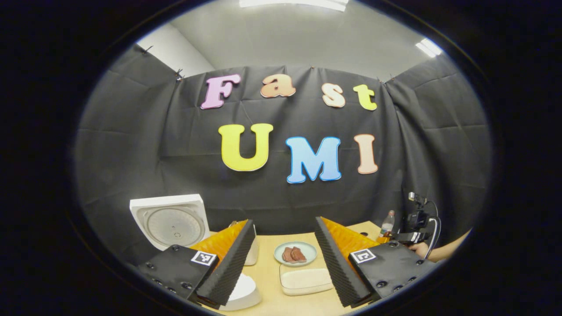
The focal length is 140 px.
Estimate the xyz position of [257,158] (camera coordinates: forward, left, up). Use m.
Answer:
(0.827, 0.146, 0.016)

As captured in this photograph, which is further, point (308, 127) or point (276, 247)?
point (308, 127)

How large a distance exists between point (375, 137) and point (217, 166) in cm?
110.4

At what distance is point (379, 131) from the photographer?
0.849 meters

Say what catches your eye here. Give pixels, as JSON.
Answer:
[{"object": "cream flat rectangular dish", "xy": [306, 280]}]

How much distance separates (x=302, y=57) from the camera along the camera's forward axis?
1.694 metres

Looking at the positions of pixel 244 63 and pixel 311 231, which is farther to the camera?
pixel 244 63

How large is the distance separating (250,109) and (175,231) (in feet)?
2.821

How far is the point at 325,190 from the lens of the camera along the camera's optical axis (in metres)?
0.832

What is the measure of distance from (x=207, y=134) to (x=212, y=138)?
52 mm

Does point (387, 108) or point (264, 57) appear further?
point (264, 57)

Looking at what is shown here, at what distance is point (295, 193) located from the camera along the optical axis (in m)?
0.832

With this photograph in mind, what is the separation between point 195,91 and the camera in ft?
2.741

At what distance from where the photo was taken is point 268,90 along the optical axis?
87.2cm

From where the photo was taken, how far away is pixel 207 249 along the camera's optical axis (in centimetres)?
7.7

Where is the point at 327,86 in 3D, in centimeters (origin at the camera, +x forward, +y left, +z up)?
(84.2, -32.6, 60.7)

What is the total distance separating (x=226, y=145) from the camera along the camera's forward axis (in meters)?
0.821

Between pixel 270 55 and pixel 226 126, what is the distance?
1.963 m
